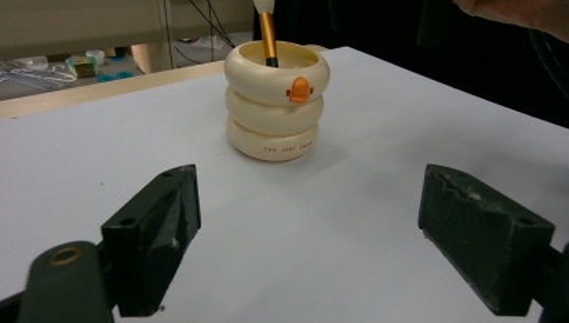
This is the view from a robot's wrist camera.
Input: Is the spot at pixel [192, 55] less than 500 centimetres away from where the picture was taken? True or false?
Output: True.
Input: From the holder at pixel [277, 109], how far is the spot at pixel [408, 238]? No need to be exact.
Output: Roughly 16 centimetres.
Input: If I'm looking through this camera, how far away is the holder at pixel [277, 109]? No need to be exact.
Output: Roughly 27 centimetres.
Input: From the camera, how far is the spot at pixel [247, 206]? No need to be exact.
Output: Roughly 26 centimetres.
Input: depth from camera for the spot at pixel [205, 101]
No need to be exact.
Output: Roughly 41 centimetres.
